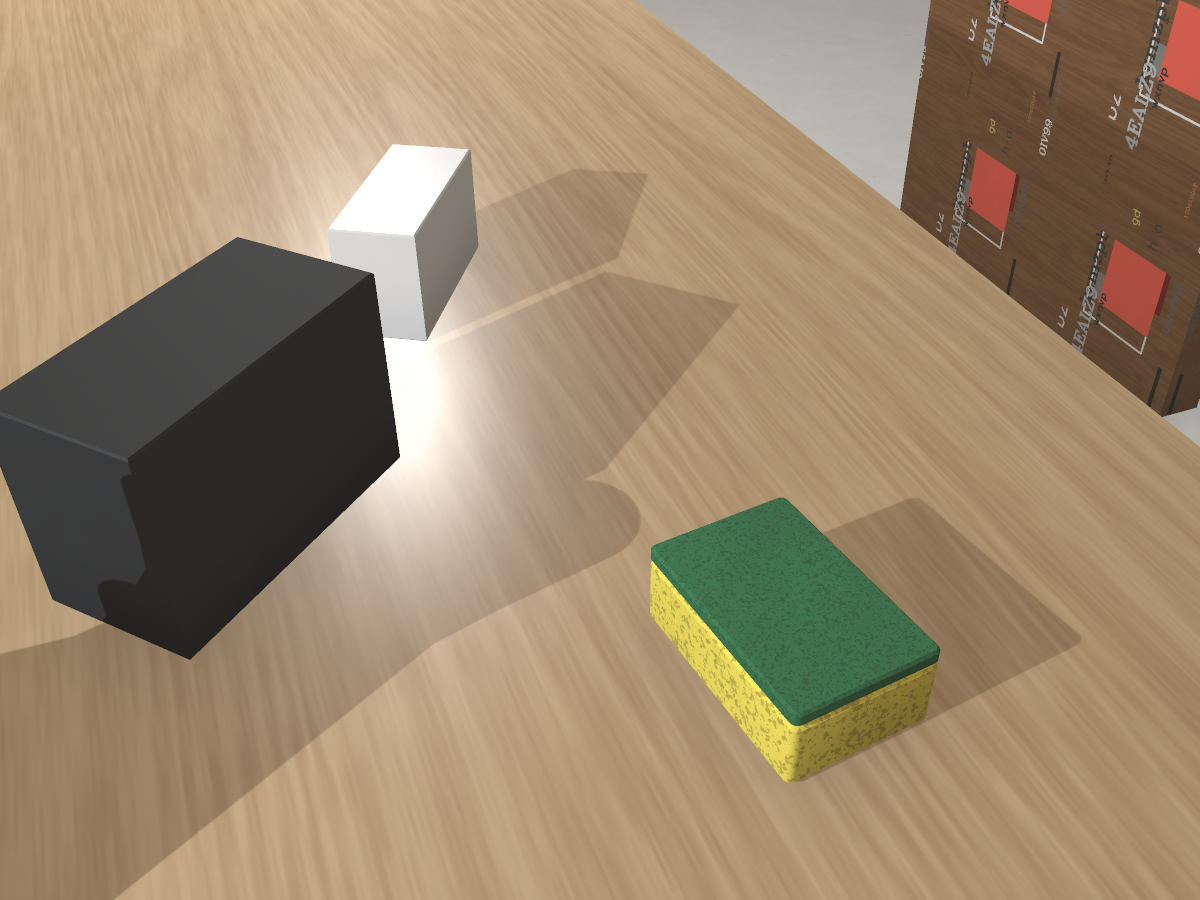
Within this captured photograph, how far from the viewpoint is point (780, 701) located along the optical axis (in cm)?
38.0

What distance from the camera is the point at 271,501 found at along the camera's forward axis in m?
0.458

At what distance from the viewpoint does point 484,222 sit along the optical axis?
70.1cm

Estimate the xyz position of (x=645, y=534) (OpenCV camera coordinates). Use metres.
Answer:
(0.018, 0.033, 0.491)

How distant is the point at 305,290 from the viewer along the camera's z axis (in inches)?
18.34

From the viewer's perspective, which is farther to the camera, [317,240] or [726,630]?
[317,240]

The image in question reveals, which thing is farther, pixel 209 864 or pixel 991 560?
pixel 991 560

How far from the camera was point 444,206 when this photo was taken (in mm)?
609

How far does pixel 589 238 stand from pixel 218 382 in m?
0.307

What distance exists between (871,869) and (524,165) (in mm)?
505

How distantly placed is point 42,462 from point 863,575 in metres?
0.276

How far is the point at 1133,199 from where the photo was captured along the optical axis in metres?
1.685

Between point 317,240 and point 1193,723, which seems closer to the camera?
point 1193,723

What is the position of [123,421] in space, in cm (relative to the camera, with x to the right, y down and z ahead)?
(-15.4, -0.9, 40.2)

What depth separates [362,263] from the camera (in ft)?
1.912

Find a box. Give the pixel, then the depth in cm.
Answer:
[411,234], 57.0 cm

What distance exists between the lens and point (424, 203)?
59.4 centimetres

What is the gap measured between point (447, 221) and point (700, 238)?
14.6 cm
